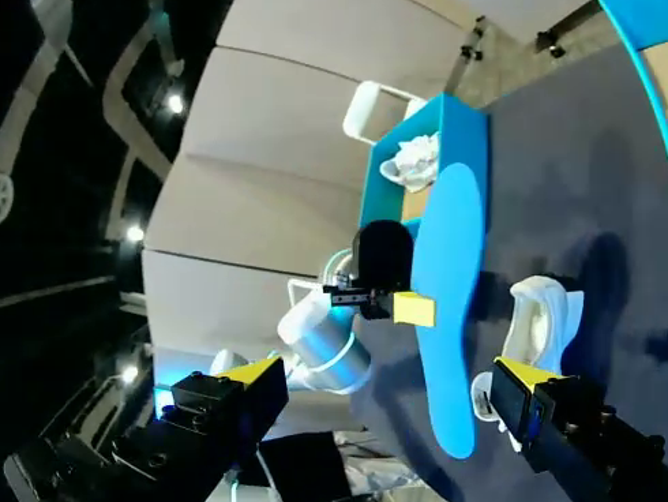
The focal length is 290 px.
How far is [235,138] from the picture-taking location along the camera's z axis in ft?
6.000

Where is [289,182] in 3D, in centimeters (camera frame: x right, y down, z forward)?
(-32.2, -48.0, 197.5)

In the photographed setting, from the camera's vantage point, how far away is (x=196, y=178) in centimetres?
174.8

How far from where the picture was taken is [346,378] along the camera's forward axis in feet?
1.480

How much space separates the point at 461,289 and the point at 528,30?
1814mm

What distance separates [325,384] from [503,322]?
34.6 centimetres

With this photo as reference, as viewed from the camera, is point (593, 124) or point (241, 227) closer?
point (593, 124)

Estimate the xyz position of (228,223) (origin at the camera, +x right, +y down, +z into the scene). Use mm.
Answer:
(-671, -174, 1723)

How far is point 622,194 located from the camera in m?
0.251

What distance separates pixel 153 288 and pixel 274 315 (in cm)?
85.0

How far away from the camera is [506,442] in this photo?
1.207 ft

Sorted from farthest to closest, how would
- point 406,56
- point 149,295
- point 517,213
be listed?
point 406,56
point 149,295
point 517,213

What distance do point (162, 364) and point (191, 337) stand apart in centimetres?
37.4

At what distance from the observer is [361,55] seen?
1745 mm

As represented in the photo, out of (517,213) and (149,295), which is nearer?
(517,213)

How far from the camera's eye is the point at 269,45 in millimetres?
1620

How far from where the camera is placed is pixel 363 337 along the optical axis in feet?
3.353

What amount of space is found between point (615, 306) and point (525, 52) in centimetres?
187.9

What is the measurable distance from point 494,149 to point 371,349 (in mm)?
736

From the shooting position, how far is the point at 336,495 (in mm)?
785

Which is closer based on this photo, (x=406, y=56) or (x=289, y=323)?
(x=289, y=323)

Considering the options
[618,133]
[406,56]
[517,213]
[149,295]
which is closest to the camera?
[618,133]

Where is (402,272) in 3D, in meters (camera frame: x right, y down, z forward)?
(0.078, 0.024, 0.320)
